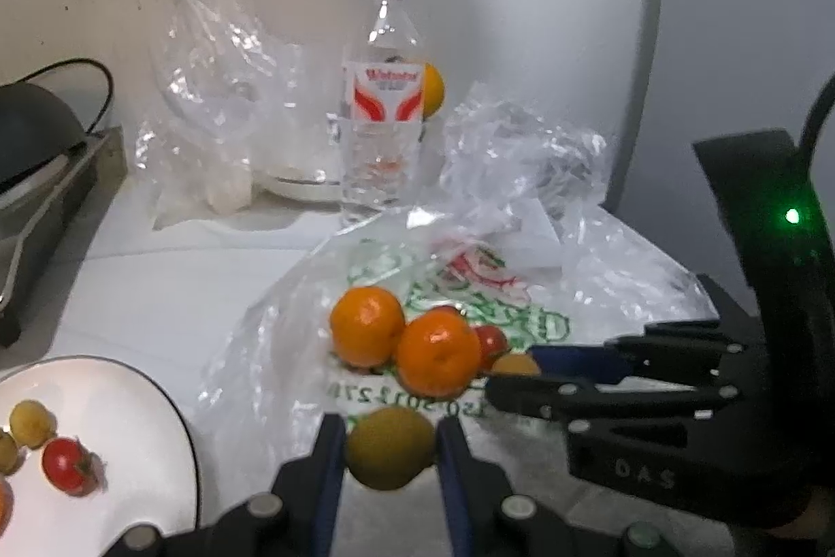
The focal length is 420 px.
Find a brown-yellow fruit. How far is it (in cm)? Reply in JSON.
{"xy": [393, 442], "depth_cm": 10.6}
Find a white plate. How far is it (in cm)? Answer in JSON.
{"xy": [147, 461], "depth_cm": 16.5}
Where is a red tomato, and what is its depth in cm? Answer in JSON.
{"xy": [68, 464], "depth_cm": 13.7}
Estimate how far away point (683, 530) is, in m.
0.160
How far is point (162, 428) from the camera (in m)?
0.165
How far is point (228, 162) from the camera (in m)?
0.336
